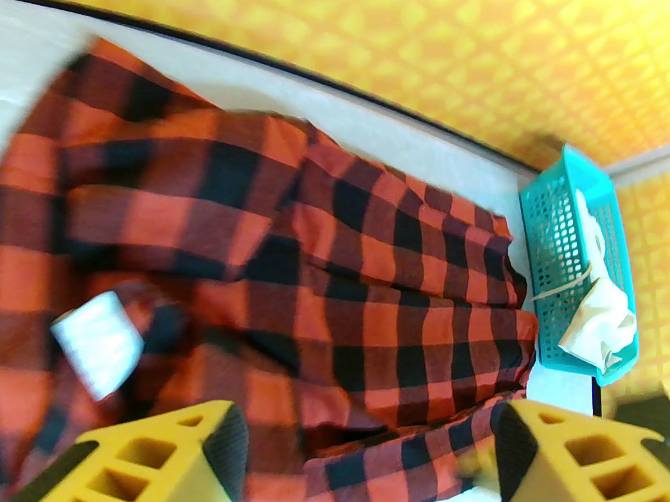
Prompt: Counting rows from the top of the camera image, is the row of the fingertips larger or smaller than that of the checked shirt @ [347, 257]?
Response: larger

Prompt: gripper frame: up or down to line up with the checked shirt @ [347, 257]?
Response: down

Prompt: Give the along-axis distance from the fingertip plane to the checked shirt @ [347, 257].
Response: about 25.2 centimetres

